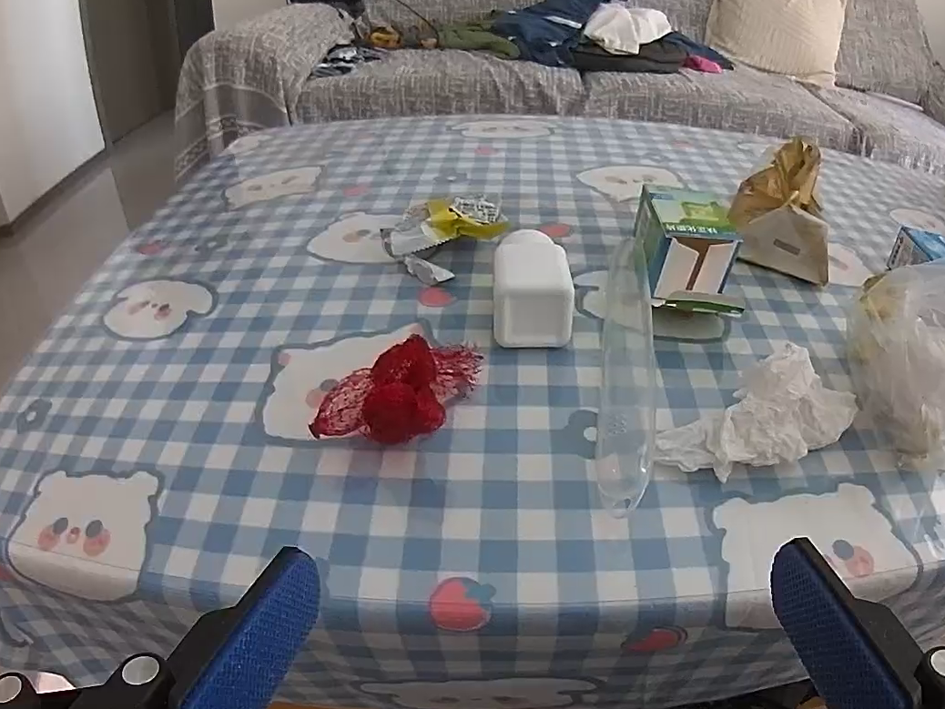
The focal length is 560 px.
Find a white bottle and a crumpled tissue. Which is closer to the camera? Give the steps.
White bottle: at (533, 294), depth ≈ 27.5 cm
Crumpled tissue: at (768, 417), depth ≈ 23.4 cm
Depths: 23.4 < 27.5
Answer: crumpled tissue
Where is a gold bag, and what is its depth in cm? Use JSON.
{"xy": [787, 203], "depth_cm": 33.6}
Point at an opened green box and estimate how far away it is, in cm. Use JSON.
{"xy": [686, 248], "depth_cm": 31.1}
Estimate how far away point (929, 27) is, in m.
1.406
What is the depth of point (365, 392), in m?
0.228
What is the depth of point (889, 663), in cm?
6.5
